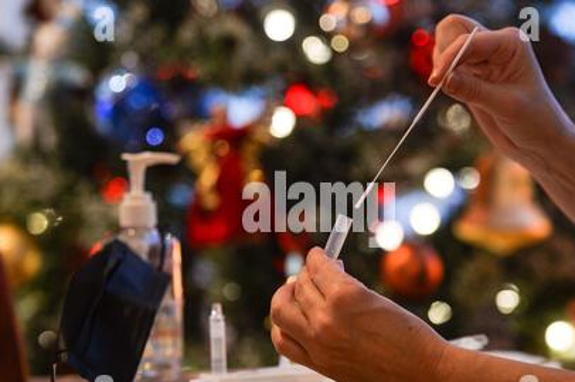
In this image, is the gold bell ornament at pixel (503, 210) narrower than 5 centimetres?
No

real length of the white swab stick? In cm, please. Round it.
Approx. 15 centimetres

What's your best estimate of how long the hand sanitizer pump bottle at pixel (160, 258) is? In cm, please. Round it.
Approx. 18 centimetres

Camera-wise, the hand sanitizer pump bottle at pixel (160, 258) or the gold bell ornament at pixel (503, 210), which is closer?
The hand sanitizer pump bottle

